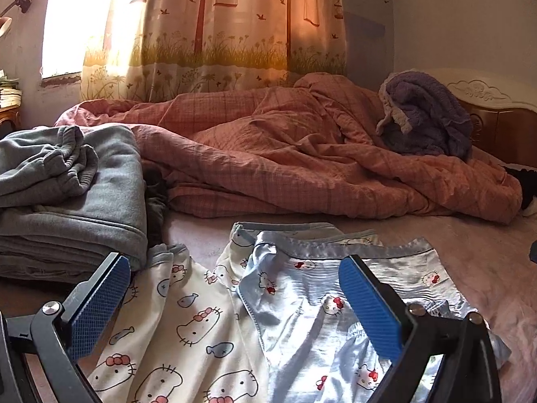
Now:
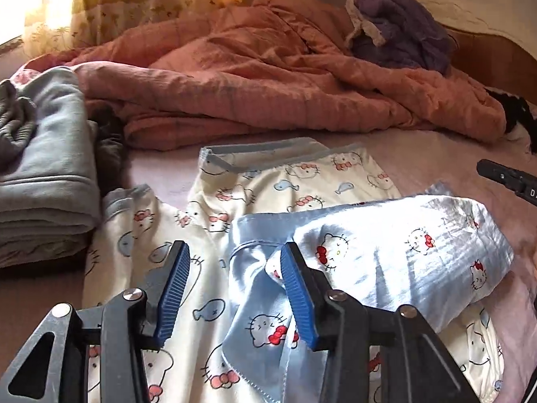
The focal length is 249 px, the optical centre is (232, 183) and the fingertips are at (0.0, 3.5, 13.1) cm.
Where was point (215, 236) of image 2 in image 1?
[234, 294]
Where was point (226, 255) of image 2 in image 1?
[241, 310]
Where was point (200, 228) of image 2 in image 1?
[224, 286]
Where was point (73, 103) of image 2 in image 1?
[132, 164]
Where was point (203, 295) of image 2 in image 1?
[217, 337]
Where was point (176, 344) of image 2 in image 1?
[188, 369]
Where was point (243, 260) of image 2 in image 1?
[255, 316]
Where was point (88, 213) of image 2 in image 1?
[138, 258]
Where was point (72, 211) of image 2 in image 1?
[126, 253]
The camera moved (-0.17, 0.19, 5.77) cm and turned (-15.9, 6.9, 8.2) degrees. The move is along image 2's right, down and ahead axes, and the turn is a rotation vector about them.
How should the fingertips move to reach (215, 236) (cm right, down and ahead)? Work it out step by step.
Same point in image 1: (234, 294)
Lens distortion: too large to triangulate
Depth by eye ≈ 22.1 cm
Right of the camera = (x - centre x) * depth / focal length = (215 - 232) * 22.1 / 249 = -1.5 cm
Down from the camera = (y - centre y) * depth / focal length = (236 - 183) * 22.1 / 249 = 4.7 cm
Offset = (right, down, depth) - fingertips = (-1.5, 4.7, 22.1) - (0.0, 3.5, 13.1) = (-1.5, 1.2, 9.0) cm
Is that point where the fingertips would close? no
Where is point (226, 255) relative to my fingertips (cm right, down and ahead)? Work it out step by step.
Same point in image 1: (241, 310)
Lens distortion: too large to triangulate
Depth by eye ≈ 20.8 cm
Right of the camera ≈ -0.5 cm
Down from the camera ≈ 6.2 cm
Offset = (right, down, depth) - fingertips = (-0.5, 6.2, 20.8) - (0.0, 3.5, 13.1) = (-0.5, 2.7, 7.7) cm
Is that point where the fingertips would close? no
